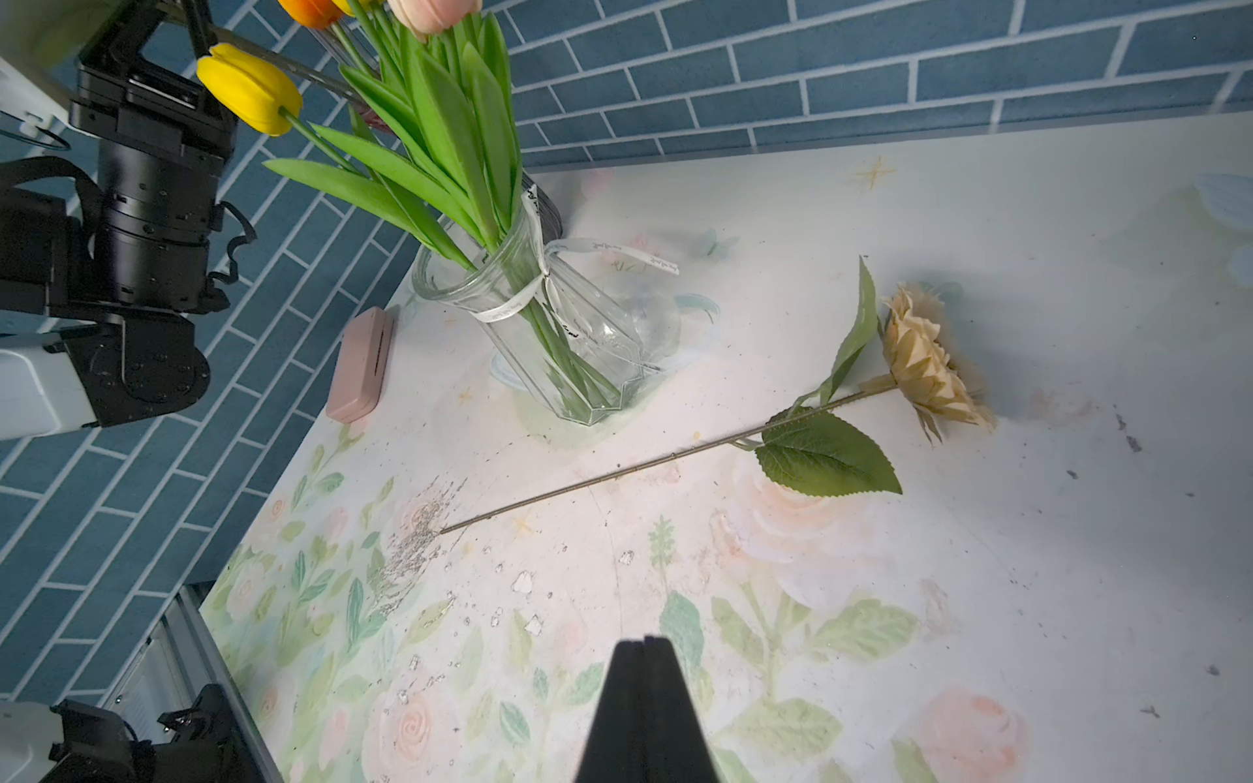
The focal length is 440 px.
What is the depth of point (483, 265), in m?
0.268
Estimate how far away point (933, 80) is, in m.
0.366
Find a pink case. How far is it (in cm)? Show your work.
Pixel: (360, 367)
Opposite edges: (347, 424), (376, 306)
Size in pixels = √((376 − 347)² + (424 − 306)²) = 122 px
Physical size ≈ 16.5 cm
Distance from the camera = focal length × physical size ÷ size in pixels = 440 × 16.5 ÷ 122 = 59.5 cm
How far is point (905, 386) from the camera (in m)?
0.271
